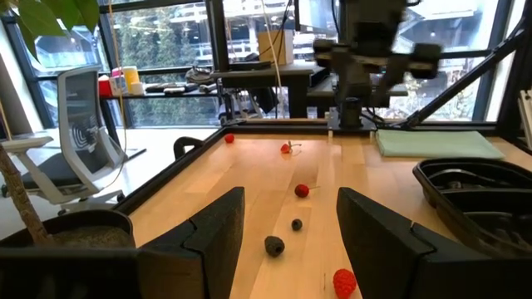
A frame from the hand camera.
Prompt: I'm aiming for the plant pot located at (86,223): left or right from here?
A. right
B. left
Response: B

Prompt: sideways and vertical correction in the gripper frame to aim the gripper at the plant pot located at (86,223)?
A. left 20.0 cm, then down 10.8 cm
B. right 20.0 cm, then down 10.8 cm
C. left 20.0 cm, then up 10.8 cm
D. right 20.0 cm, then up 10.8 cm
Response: A

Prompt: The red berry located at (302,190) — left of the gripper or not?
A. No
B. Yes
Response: A

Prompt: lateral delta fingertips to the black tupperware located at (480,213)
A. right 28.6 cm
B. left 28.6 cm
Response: A

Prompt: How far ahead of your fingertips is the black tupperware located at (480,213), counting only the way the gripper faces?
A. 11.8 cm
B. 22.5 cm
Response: B

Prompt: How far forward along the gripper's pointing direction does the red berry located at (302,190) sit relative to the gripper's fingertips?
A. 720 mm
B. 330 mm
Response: B

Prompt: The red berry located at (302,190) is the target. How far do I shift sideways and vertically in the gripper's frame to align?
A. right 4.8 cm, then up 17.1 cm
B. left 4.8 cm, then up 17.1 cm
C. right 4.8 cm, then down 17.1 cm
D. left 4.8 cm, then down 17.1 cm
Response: C

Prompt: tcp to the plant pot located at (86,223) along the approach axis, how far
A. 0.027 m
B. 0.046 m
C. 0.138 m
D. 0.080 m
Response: C

